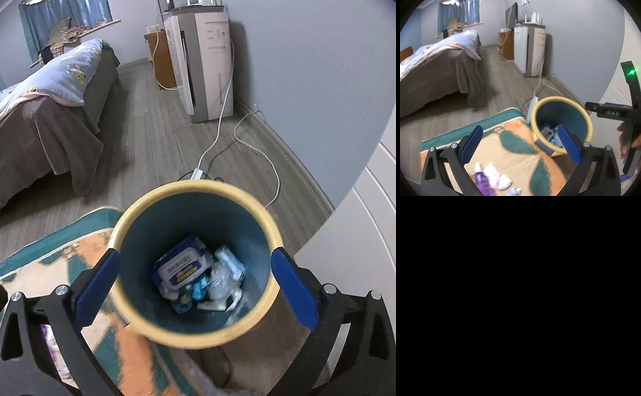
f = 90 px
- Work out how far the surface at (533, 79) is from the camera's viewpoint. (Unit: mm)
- 1019 mm.
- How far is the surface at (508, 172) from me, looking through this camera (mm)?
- 204 mm.
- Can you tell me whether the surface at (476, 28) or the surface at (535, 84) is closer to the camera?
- The surface at (535, 84).
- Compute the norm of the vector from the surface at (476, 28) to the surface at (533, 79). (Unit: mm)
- 2671 mm.
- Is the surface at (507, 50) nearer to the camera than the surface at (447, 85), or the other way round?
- The surface at (447, 85).
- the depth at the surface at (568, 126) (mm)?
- 434 mm.
